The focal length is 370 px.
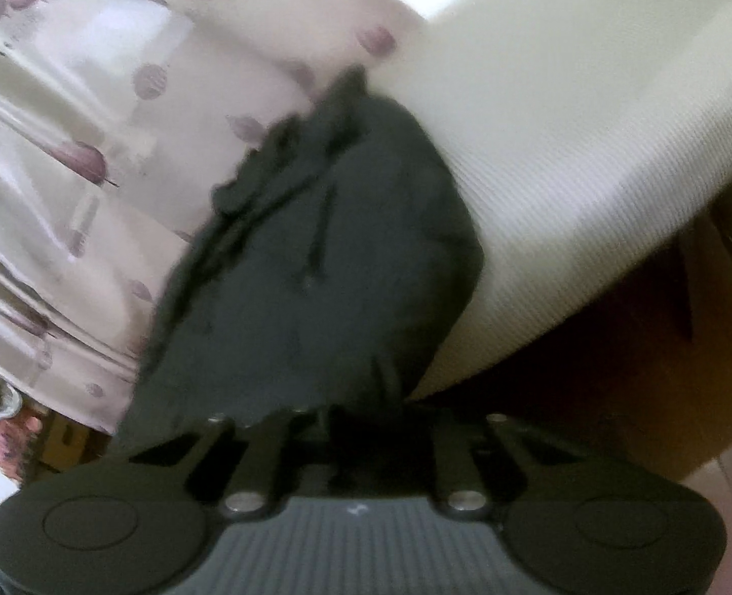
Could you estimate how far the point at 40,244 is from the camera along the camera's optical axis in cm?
68.7

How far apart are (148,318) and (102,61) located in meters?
0.671

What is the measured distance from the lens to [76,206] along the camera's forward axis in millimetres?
678

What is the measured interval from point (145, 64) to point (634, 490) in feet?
2.692

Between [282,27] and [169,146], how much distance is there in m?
0.326

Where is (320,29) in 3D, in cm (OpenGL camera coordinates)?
(-7.6, 47.3, -54.1)

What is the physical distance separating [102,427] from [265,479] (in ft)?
4.520

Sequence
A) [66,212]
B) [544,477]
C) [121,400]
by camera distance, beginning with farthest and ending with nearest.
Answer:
1. [121,400]
2. [66,212]
3. [544,477]

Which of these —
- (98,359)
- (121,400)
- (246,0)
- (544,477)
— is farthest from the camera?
(121,400)

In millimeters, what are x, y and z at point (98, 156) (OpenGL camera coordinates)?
(-520, 279, -563)

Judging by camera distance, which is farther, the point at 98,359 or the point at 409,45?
the point at 98,359

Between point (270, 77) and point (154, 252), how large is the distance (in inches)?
19.20

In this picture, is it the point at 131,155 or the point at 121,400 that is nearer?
the point at 131,155

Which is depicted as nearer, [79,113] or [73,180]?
[79,113]

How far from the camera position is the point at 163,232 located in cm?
77.0

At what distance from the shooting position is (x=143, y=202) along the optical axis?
0.663 metres

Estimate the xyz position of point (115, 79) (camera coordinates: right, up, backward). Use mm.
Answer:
(-484, 427, -521)

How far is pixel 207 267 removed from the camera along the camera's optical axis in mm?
456

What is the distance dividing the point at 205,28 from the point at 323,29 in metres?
0.217

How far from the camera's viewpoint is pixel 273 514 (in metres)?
0.053

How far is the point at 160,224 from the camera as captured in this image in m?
0.755

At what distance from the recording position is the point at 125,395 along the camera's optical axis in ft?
3.593

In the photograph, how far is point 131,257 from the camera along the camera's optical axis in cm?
79.6
